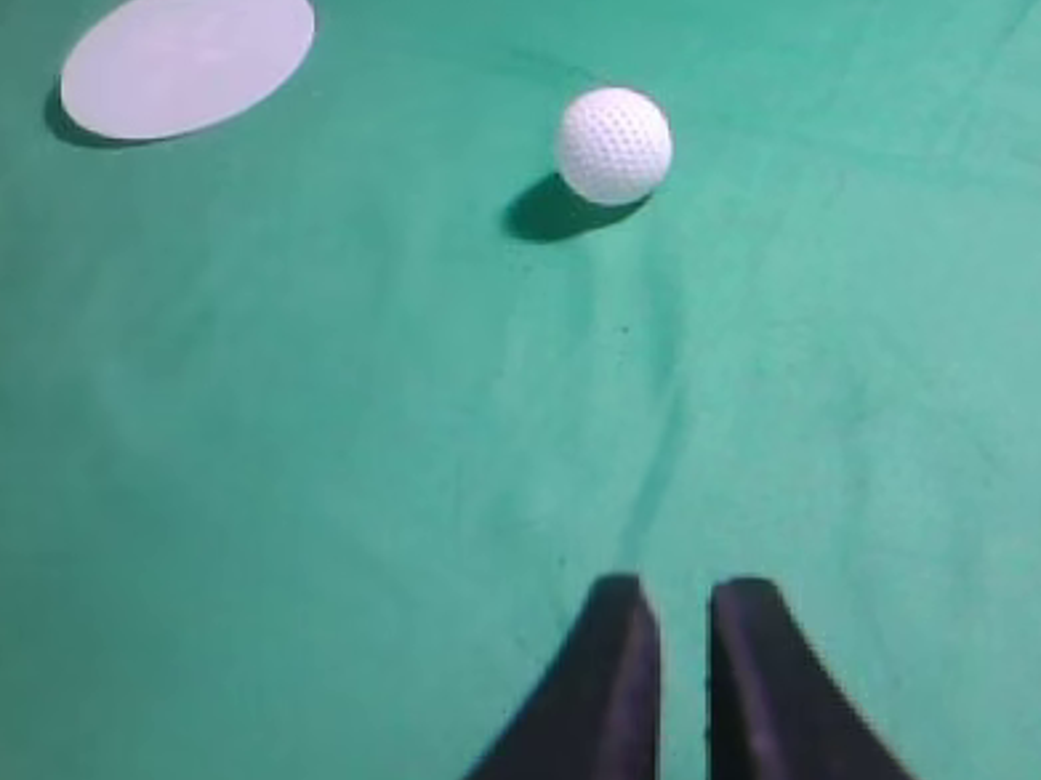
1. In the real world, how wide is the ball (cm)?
3.9 cm.
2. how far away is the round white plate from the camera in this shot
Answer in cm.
62.0 cm.
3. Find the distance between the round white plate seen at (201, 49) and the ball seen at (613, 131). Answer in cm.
27.9 cm.
